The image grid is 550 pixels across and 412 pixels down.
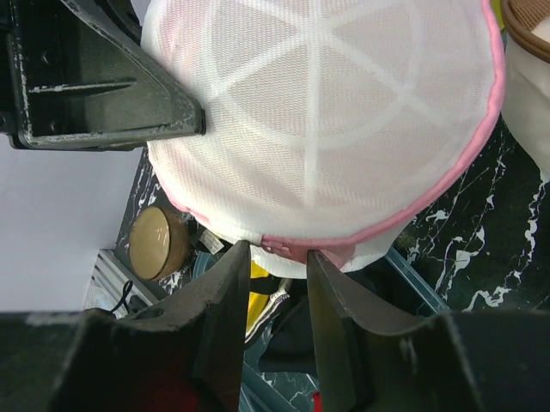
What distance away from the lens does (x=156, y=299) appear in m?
0.658

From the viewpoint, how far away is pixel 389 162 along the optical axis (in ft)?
0.447

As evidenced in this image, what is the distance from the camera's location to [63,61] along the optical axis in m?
0.150

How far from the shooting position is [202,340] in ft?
0.232

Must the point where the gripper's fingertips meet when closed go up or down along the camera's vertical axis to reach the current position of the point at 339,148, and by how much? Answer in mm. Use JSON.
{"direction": "up", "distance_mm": 43}

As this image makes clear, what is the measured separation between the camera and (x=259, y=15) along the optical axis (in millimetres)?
128

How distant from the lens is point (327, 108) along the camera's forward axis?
13.0 centimetres

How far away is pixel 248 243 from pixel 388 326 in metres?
0.086

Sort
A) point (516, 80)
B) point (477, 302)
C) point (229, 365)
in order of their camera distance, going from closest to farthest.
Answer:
point (229, 365) < point (516, 80) < point (477, 302)

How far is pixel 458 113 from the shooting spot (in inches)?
5.33

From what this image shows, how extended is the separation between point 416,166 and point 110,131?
0.130 metres

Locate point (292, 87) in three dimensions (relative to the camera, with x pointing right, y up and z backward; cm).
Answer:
(0.5, 4.7, -12.9)

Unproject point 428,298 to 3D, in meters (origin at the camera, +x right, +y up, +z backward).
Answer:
(0.122, -0.072, -0.271)

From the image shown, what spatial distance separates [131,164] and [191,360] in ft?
2.670

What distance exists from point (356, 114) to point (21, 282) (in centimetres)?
86.7

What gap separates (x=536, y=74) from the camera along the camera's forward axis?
0.633 feet

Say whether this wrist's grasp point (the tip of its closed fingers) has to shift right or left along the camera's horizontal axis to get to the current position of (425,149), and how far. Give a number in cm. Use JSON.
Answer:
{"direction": "right", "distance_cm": 6.2}

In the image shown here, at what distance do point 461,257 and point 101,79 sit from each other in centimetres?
33.3

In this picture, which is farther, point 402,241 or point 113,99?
point 402,241

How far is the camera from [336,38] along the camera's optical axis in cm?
12.6

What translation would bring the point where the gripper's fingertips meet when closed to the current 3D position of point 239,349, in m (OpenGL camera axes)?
(-0.013, -0.035, 0.020)

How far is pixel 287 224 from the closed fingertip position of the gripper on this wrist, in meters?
0.017

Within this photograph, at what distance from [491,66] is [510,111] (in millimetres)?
130

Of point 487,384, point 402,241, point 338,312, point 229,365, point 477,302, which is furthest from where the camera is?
point 402,241

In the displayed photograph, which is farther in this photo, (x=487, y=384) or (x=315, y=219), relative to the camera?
(x=315, y=219)

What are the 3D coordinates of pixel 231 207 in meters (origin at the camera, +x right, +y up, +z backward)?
(-0.019, 0.001, -0.139)

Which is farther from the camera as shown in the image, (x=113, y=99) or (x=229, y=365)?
(x=113, y=99)
